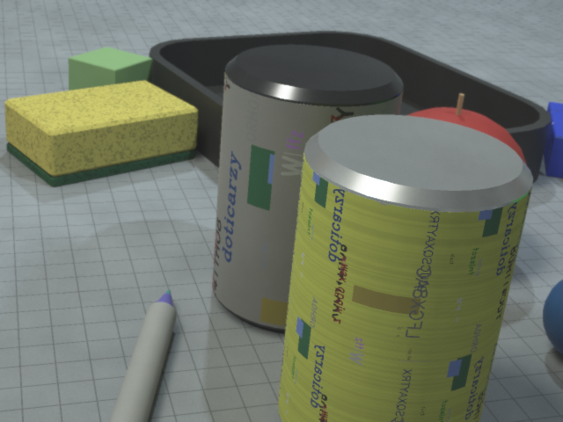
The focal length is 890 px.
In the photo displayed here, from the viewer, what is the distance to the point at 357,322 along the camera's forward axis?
0.276 m

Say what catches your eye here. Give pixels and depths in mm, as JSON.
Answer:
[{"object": "sponge", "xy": [99, 131], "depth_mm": 501}]

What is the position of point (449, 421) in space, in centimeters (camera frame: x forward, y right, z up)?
(29.3, 5.6, -7.0)

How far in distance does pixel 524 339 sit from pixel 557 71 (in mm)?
491

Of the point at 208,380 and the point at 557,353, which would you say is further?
the point at 557,353

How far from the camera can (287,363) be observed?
31.1cm

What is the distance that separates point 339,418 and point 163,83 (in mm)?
356

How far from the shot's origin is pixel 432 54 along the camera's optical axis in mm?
843

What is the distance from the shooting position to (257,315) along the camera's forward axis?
0.377 meters

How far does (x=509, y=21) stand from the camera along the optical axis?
100.8cm

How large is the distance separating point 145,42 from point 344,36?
187 millimetres

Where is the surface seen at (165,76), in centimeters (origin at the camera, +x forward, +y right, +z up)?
(59.2, -7.7, 9.0)

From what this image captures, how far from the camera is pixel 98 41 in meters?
0.781

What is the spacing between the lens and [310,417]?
0.988ft

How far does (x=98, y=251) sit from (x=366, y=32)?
53.8 centimetres

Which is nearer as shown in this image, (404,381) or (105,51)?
(404,381)

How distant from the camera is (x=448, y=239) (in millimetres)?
259

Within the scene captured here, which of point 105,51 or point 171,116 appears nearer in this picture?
point 171,116
